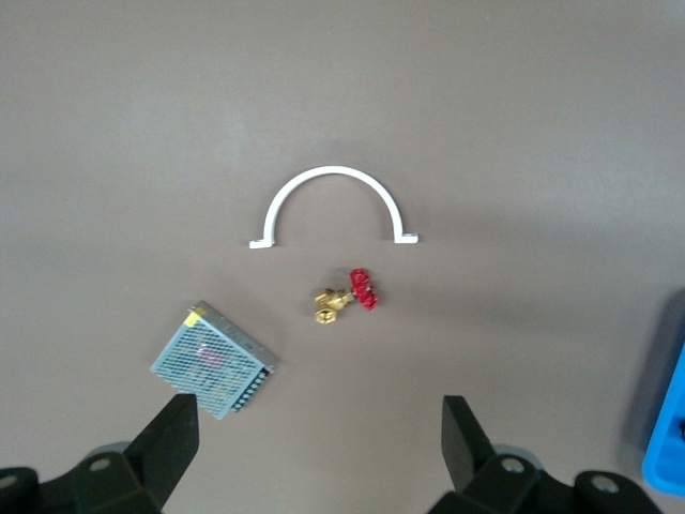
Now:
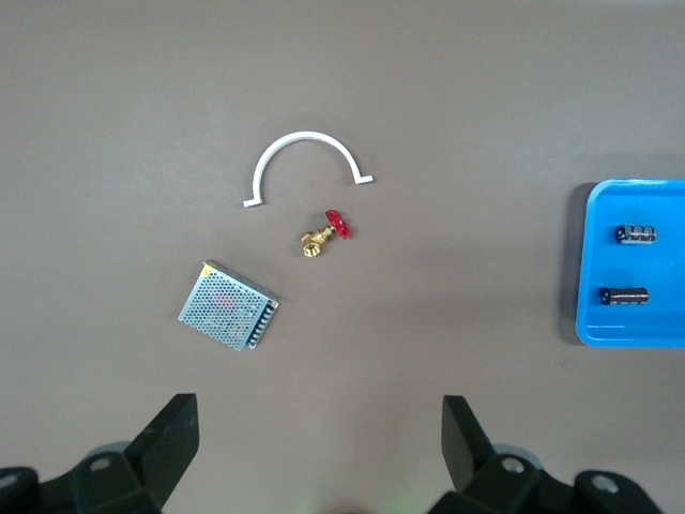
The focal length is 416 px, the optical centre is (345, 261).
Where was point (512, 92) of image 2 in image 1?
[620, 154]
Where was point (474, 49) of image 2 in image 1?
[582, 90]
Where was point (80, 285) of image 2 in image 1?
[45, 304]
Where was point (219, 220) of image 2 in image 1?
[219, 256]
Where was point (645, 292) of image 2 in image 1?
out of view
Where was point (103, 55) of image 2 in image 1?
[101, 28]
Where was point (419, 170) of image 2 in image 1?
[478, 236]
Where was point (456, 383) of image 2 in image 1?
hidden
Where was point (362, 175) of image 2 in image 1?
[405, 231]
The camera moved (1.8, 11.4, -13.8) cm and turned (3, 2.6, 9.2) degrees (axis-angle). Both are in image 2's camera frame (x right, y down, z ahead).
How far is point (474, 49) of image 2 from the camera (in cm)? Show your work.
Match in image 1: (582, 90)
Lens distortion: small
Corrected for the turn = (582, 90) rotated by (-3, -2.6, -9.2) degrees = (526, 86)
Parallax in x = 526 - 474 = 52 px
Pixels from centre = 526 - 345 = 181 px
Depth = (focal length * move right - pixels from centre * move ahead) / parallax = (416 * 1.8 - 181 * (-13.8)) / 52 = (748.8 - (-2497.8)) / 52 = 3246.6 / 52 = 62.4 cm
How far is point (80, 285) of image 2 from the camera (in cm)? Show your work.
Match in image 1: (45, 304)
Lens distortion: small
Corrected for the turn = (45, 304) rotated by (-3, -2.6, -9.2) degrees = (25, 379)
Parallax in y = 379 - 285 = 94 px
Pixels from centre = 379 - 261 = 118 px
Depth = (focal length * move down - pixels from centre * move ahead) / parallax = (416 * 11.4 - 118 * (-13.8)) / 94 = (4742.4 - (-1628.4)) / 94 = 6370.8 / 94 = 67.8 cm
